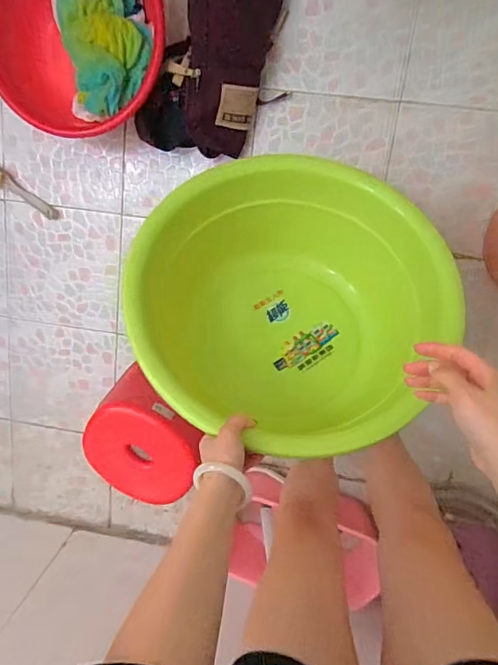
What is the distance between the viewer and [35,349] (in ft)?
3.96

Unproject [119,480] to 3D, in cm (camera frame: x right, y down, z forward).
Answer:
(-29.5, 33.7, 102.1)

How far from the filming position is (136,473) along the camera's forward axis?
1022 mm

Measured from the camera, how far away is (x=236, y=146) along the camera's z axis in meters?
0.97

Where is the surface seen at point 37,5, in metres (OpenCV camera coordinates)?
(-0.421, -0.649, 0.911)

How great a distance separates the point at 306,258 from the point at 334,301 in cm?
9.6

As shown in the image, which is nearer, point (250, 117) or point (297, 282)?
point (297, 282)

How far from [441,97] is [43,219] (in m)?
0.93

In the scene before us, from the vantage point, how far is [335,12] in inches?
35.89

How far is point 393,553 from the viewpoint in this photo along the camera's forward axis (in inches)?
26.21

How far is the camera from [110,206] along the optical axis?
1090 millimetres

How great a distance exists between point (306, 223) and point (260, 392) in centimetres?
30.8

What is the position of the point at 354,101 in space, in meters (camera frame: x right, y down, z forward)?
(0.219, -0.477, 0.947)

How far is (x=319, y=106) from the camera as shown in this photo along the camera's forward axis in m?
0.95

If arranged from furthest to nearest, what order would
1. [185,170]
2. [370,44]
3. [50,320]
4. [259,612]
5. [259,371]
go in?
[50,320] → [185,170] → [370,44] → [259,371] → [259,612]

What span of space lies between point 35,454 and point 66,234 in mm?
628

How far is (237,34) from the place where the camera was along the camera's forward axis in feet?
2.83

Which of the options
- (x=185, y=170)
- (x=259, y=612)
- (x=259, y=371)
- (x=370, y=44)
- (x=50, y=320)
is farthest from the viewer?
(x=50, y=320)

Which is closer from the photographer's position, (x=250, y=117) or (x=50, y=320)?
(x=250, y=117)

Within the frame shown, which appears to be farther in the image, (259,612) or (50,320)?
(50,320)

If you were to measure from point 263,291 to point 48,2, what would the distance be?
28.70 inches

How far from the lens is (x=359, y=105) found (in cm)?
94.9

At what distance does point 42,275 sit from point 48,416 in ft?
1.27
